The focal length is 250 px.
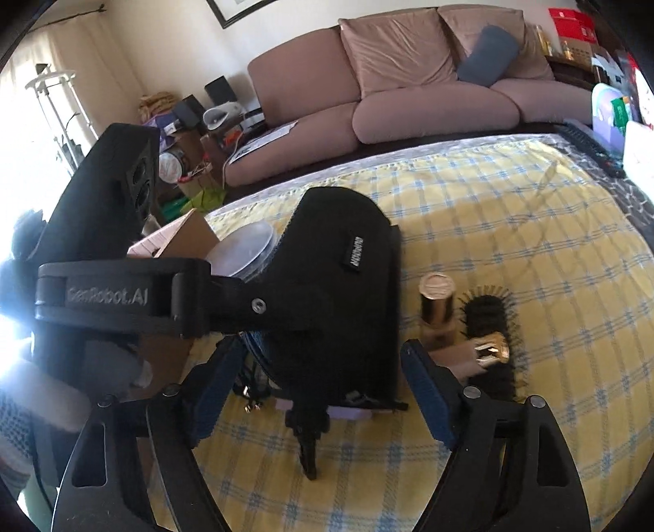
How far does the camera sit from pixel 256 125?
50.39 inches

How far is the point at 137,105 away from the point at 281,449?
2176mm

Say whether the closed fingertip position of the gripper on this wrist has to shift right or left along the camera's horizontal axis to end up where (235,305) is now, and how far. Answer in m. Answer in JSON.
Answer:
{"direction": "left", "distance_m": 0.031}

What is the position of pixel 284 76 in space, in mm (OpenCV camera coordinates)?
(-210, -1108, 1105)

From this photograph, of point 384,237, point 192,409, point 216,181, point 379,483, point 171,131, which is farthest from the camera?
point 171,131

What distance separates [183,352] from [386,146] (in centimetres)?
84.4

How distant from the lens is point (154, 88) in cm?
123.5

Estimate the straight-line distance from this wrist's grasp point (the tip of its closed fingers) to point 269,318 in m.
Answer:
0.046

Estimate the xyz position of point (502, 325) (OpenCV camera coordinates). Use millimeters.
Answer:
(116, 35, 129)

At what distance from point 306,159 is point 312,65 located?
722 millimetres

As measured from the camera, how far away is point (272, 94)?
3.903ft

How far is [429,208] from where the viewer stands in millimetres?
243

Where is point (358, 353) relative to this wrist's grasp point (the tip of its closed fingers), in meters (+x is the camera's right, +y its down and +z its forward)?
(0.018, 0.005, -0.008)

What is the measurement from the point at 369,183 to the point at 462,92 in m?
0.736

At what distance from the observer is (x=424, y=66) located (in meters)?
0.820

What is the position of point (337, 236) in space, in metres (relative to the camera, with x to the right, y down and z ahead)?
(0.010, -0.021, 0.152)

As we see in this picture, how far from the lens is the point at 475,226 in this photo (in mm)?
201

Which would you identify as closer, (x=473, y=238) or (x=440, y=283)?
(x=440, y=283)

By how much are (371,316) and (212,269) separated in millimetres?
151

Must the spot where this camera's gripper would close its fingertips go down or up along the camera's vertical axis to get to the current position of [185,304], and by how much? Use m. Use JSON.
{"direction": "up", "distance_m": 0.027}

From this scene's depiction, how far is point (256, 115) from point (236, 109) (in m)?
0.319

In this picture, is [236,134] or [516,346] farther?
[236,134]

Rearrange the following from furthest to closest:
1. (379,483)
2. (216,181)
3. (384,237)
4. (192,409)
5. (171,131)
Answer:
(171,131) > (216,181) > (384,237) > (379,483) > (192,409)

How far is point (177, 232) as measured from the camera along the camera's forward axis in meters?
0.246

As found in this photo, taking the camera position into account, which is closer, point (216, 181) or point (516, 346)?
point (516, 346)

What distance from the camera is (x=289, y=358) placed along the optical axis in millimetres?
110

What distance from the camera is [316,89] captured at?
110.0 centimetres
